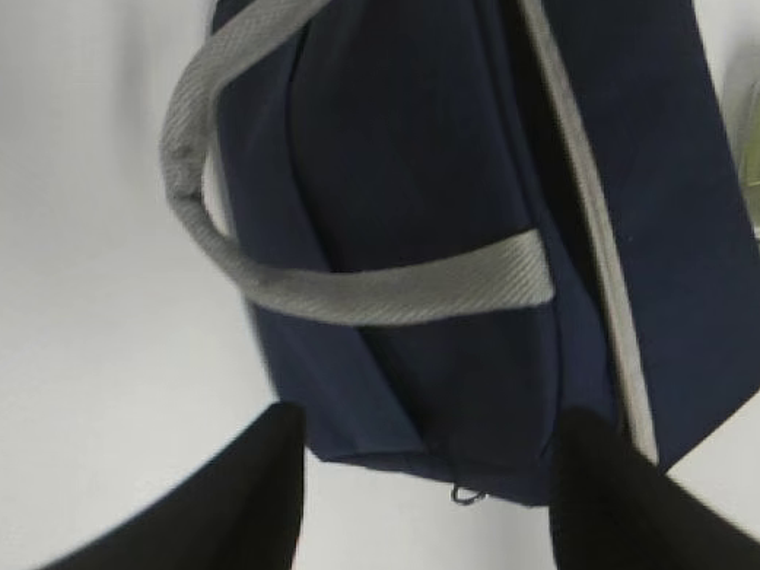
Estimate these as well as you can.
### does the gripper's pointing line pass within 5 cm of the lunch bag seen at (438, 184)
yes

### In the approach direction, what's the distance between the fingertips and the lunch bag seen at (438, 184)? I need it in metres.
0.130

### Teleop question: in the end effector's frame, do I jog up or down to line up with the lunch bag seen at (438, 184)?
up

